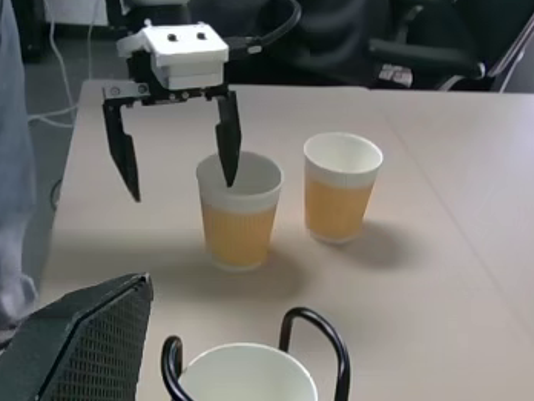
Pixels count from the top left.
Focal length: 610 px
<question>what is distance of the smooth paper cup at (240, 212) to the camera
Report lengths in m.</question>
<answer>0.48 meters.</answer>
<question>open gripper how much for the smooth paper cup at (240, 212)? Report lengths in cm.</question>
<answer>I'd say 6 centimeters.</answer>
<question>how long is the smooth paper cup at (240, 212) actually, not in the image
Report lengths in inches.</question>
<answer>About 3 inches, I think.</answer>
